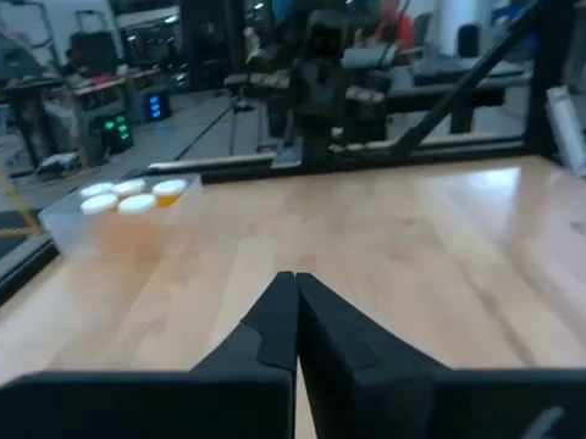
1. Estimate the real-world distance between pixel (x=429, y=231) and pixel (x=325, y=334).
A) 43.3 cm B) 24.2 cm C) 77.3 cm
A
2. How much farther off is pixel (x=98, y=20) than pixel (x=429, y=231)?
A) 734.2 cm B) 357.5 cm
B
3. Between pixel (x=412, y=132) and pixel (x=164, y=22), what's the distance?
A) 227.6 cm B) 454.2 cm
B
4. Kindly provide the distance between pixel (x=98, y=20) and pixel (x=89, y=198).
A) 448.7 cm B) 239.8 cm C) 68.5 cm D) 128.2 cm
A
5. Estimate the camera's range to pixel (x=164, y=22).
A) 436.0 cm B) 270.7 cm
A
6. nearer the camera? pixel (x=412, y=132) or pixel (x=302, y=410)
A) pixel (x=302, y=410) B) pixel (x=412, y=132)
A
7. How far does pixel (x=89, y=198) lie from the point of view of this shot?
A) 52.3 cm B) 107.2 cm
A
